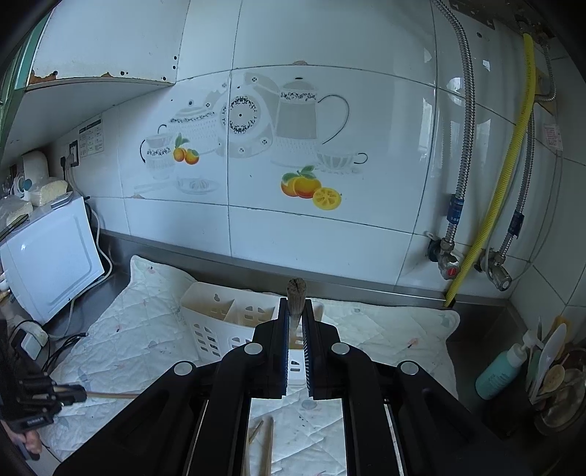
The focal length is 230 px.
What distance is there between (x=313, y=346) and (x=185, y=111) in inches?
17.12

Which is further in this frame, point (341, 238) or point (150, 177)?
point (150, 177)

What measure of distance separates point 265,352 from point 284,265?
0.357 metres

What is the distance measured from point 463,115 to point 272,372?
41.0cm

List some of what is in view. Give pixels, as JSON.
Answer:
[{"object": "white appliance", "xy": [48, 256]}, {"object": "utensil pot", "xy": [537, 398]}, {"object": "teal bottle", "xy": [502, 370]}, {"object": "holder", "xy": [227, 319]}]

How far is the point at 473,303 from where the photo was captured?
344 mm

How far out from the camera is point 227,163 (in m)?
0.362

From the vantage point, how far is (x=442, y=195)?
302 millimetres

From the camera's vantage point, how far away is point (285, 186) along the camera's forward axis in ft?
1.186

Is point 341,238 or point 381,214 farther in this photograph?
point 341,238

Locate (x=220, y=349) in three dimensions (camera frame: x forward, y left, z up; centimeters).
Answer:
(29.5, 10.5, -14.7)

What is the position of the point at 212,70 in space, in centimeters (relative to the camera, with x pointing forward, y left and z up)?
(28.4, 14.0, 31.2)

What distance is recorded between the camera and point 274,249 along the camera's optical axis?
0.422 metres

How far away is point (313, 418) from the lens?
27.0 cm

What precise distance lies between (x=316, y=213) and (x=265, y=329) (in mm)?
295

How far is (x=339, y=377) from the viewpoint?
0.068m

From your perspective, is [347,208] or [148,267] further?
[148,267]

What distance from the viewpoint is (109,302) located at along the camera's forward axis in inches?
17.00
